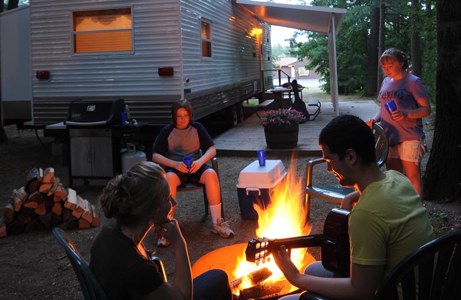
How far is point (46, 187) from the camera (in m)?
4.453
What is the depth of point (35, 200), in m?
4.430
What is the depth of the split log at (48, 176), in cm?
453.1
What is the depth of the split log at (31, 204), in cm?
443.4
